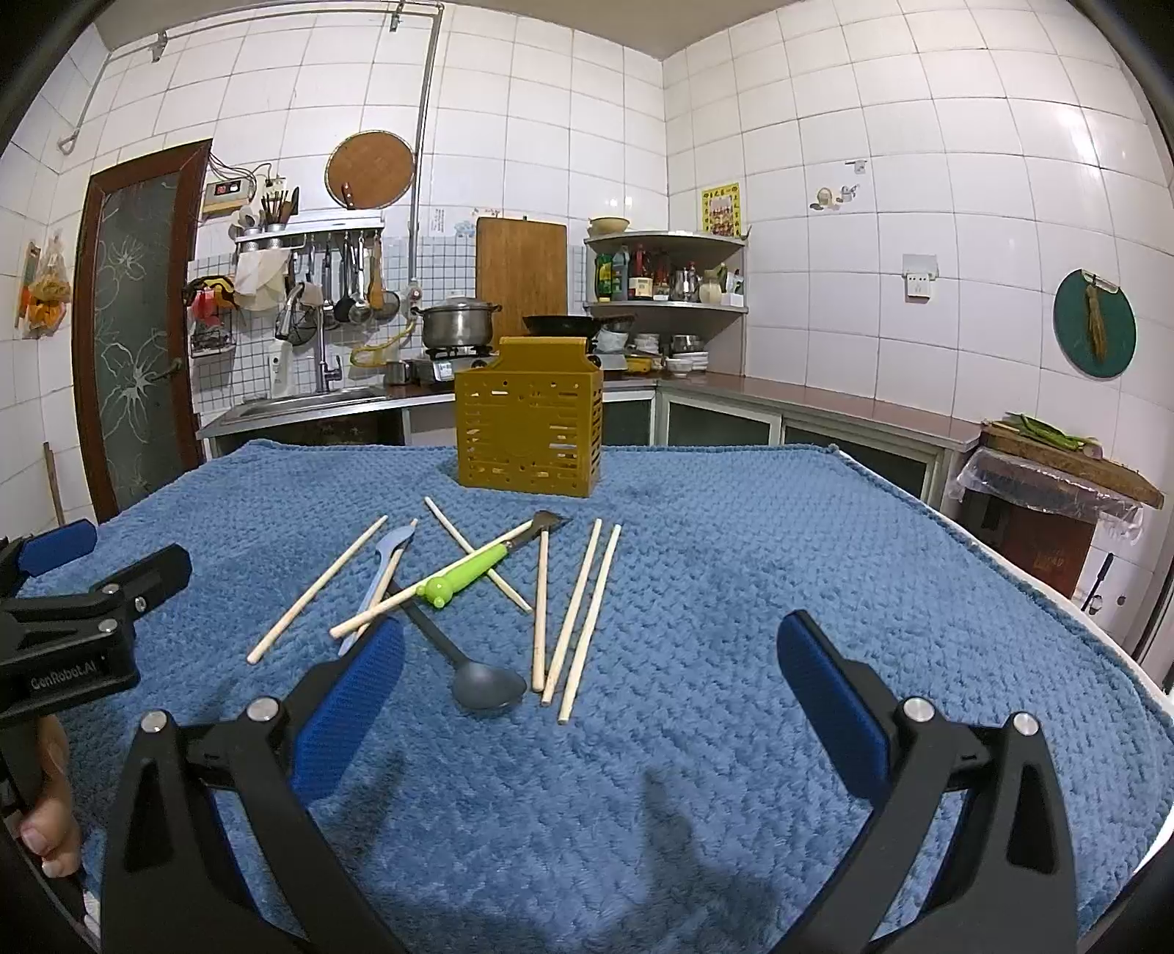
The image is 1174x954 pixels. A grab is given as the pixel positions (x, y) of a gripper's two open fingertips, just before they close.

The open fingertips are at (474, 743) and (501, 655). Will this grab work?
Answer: Yes

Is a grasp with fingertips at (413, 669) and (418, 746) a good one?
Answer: No

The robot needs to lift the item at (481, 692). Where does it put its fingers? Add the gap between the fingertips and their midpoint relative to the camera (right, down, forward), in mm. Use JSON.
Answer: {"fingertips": [[481, 734], [495, 663]], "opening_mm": 51, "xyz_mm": [-49, 105, 202]}

